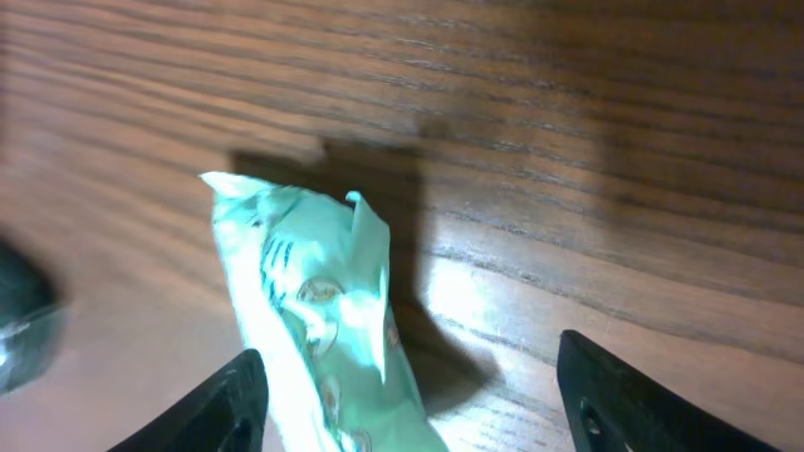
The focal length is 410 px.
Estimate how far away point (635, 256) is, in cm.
12.1
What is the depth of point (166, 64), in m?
0.147
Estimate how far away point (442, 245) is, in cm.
13.7
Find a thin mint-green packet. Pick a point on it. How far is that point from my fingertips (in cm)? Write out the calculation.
Where the fingertips would meet: pixel (397, 373), depth: about 9.5 cm
Thin mint-green packet: pixel (303, 245), depth: about 11.2 cm
Forward = object depth - fingertip depth = 11.2 - 9.5 = 1.7 cm
Right of the fingertips: about -2.6 cm
Down from the fingertips: about -2.9 cm
Straight-line distance = sqrt(forward^2 + right^2 + down^2) = sqrt(1.7^2 + (-2.6)^2 + (-2.9)^2) = 4.2 cm
